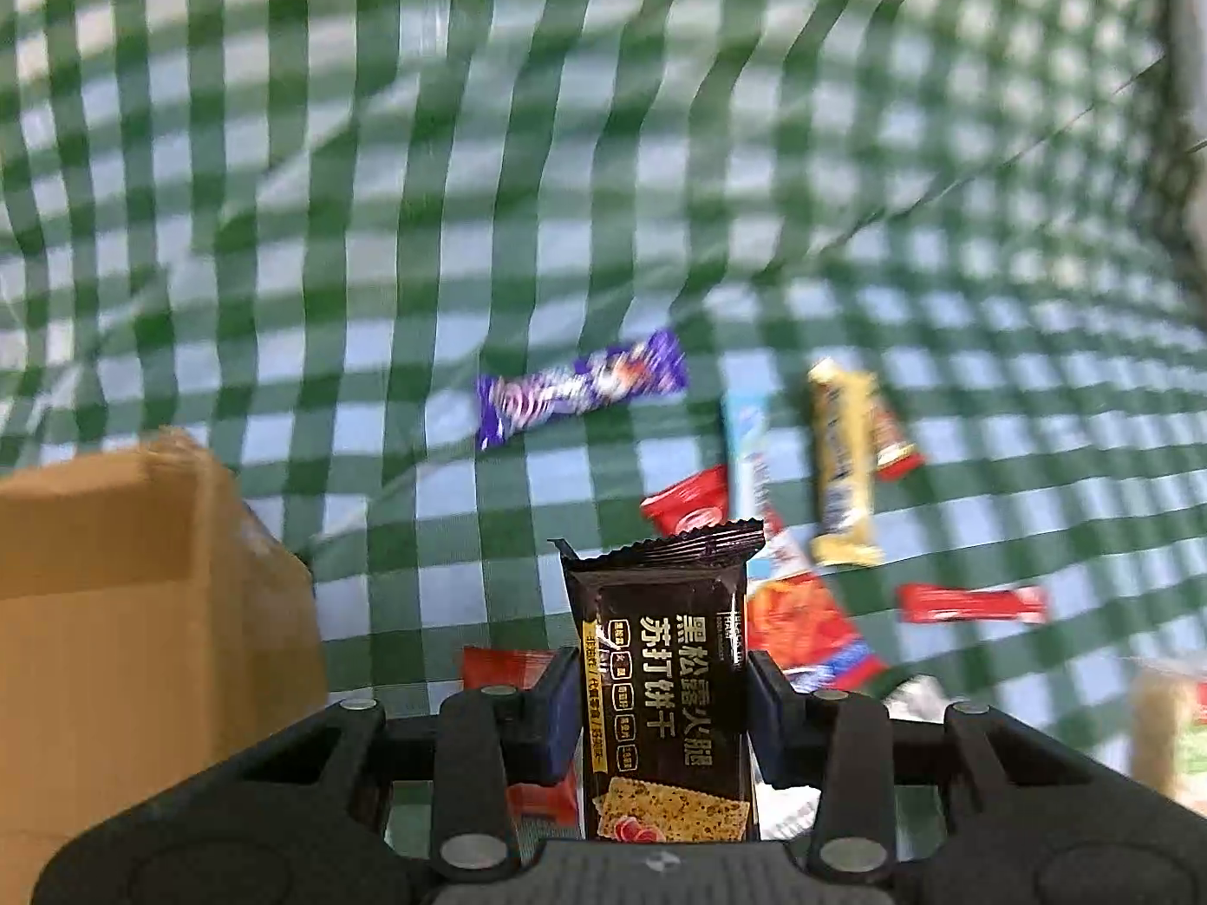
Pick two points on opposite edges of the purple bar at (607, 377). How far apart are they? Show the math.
Physical size ≈ 11.7 cm
Edge pixels: (479, 414), (684, 355)
Size in pixels = √((684 − 479)² + (414 − 355)²) = 213 px
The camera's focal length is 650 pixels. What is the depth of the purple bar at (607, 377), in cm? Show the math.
Depth = focal length × physical size / size in pixels = 650 × 11.7 / 213 = 35.7 cm
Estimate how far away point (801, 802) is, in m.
0.261
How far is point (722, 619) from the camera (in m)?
0.144
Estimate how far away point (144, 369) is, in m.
0.294
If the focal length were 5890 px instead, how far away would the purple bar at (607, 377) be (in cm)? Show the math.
Depth = focal length × physical size / size in pixels = 5890 × 11.7 / 213 = 323.5 cm
